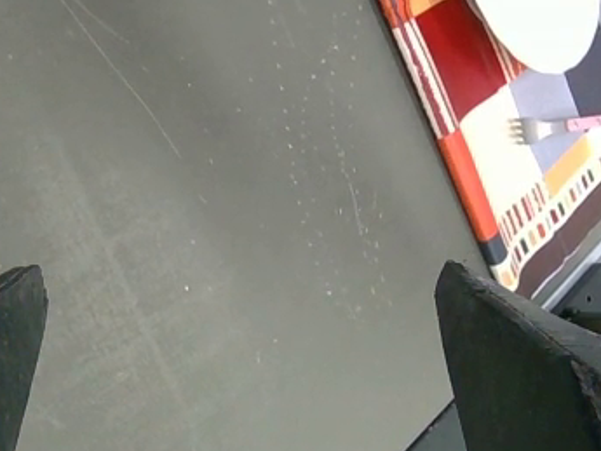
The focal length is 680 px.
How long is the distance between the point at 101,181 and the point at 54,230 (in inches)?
1.49

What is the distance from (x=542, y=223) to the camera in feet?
2.077

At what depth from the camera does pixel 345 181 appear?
1.582 ft

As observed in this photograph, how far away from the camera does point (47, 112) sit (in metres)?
0.347

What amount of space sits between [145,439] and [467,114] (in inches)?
14.21

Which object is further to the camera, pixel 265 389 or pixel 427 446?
pixel 427 446

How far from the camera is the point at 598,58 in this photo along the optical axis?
722 millimetres

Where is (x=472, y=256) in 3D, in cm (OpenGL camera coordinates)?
(13.8, -2.5, -56.8)

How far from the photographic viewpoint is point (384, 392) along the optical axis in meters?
0.493

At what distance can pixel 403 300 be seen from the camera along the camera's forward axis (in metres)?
0.511

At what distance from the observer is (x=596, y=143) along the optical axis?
708 mm

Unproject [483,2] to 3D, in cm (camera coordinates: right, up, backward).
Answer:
(14.2, 17.5, -54.0)

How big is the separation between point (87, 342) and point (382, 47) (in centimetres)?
30.8

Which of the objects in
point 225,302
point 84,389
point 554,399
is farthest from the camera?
point 225,302

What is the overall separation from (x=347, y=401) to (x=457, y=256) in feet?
0.514

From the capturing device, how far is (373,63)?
1.670 ft

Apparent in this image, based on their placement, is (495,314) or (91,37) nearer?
(495,314)

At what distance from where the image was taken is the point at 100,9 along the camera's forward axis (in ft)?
1.211

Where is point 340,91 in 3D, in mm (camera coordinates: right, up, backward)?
(28, 96, -486)

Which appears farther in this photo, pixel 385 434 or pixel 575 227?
pixel 575 227

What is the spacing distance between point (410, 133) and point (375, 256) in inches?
4.07

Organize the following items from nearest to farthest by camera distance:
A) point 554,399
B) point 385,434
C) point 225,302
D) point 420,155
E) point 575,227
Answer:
point 554,399 < point 225,302 < point 385,434 < point 420,155 < point 575,227

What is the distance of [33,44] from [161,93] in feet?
0.255
